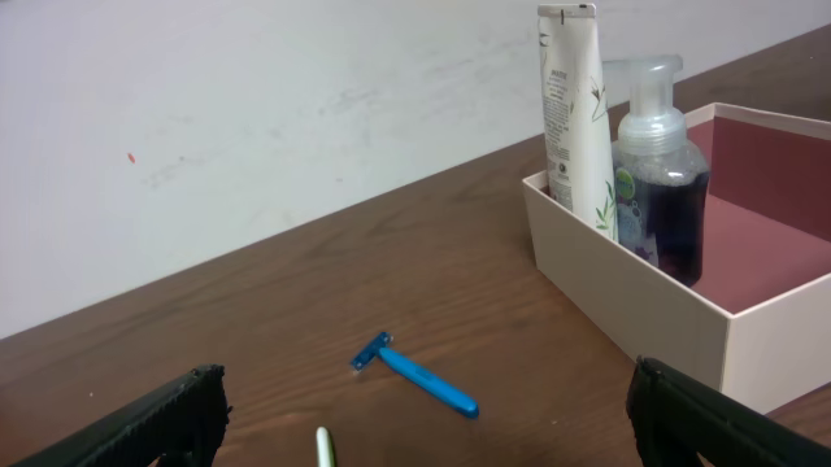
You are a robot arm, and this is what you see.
With col = int(2 * x / width), which index would the tube get, column 0 or column 1? Column 1
If this picture were projected onto a screen, which side would the tube be on for the audience in front: left or right? Right
